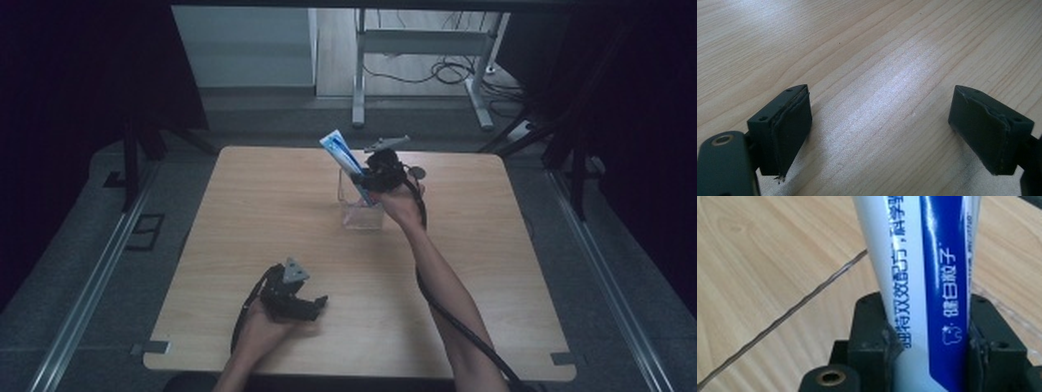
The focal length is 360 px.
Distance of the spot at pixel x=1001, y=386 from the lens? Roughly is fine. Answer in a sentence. Its depth is about 7 centimetres.
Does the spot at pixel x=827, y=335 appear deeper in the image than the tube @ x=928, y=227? yes
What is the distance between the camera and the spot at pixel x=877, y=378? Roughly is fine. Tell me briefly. 8 centimetres from the camera.
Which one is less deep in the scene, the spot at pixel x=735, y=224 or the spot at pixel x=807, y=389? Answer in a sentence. The spot at pixel x=807, y=389 is in front.
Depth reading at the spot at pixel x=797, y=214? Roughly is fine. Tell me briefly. 31 centimetres or so.
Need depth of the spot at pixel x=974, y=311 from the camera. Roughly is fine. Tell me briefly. Roughly 9 centimetres from the viewpoint.
